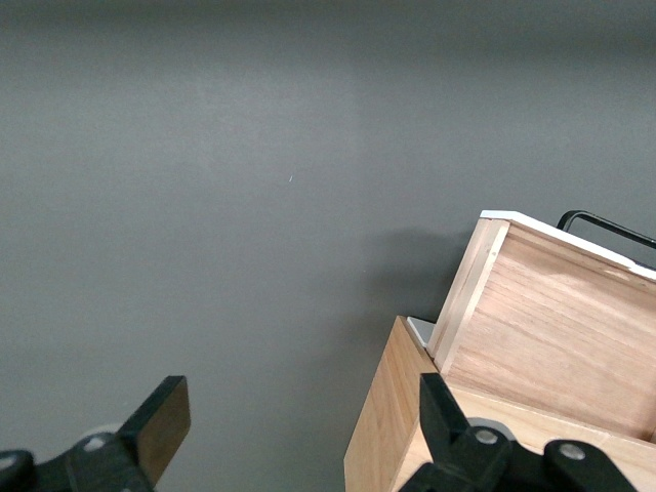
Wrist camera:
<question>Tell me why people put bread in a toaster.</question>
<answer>People toast bread to make it warm, brown and crisp.</answer>
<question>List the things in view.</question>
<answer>A wooden cabinet, an open drawer with a black handle, two black gripper fingers and a grey surface.</answer>
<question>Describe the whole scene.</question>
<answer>A plain grey surface fills most of the view. On the right is a light wooden cabinet with its drawer pulled open, showing a bare wooden inside, a white front edge and a black handle. Two black gripper fingers reach in from the bottom of the picture.</answer>
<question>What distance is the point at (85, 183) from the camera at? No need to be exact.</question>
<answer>approx. 56 centimetres</answer>
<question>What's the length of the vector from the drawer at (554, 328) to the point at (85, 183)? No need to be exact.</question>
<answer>approx. 65 centimetres</answer>
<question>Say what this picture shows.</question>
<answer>A light wooden cabinet with an open, empty-looking drawer sits on a plain grey surface, with two black gripper fingers at the bottom edge.</answer>
